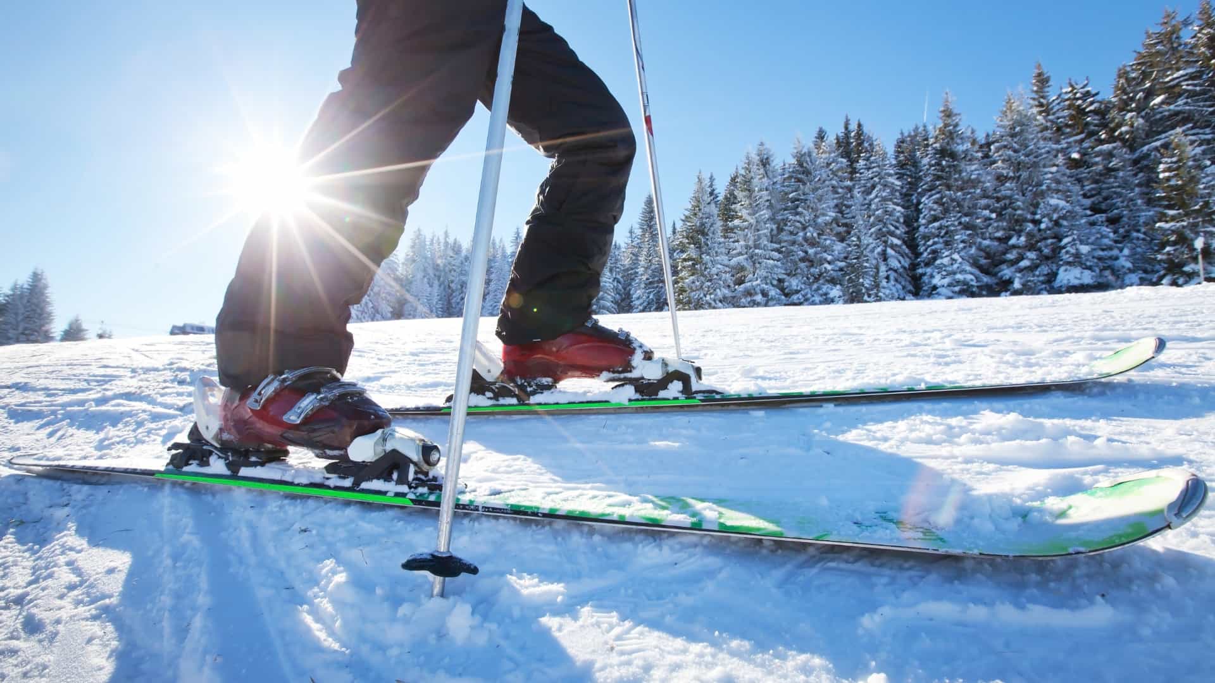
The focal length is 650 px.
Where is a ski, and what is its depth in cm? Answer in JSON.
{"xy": [757, 515], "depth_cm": 79.3}
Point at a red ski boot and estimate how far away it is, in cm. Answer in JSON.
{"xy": [304, 425], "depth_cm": 97.9}
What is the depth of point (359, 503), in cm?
91.9
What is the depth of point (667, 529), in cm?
78.5
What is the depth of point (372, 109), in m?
1.01
